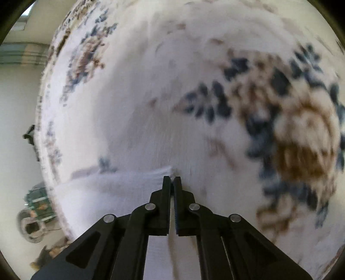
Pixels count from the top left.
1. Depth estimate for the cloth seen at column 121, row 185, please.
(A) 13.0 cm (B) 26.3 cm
A
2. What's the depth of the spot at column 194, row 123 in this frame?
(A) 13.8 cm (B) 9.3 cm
B
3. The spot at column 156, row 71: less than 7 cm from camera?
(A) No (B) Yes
A
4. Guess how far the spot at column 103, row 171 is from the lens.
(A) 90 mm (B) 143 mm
B
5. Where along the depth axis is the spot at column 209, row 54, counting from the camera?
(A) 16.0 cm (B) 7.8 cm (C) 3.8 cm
B
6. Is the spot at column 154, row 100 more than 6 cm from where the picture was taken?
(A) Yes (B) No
A
